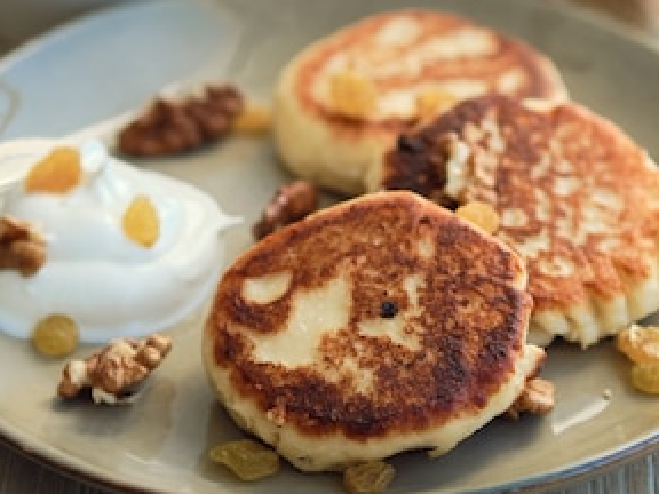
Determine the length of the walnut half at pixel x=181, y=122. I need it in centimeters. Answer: 3.1
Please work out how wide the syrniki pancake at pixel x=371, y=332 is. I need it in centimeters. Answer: 6.7
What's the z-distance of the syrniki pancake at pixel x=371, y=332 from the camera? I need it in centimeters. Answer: 59.3
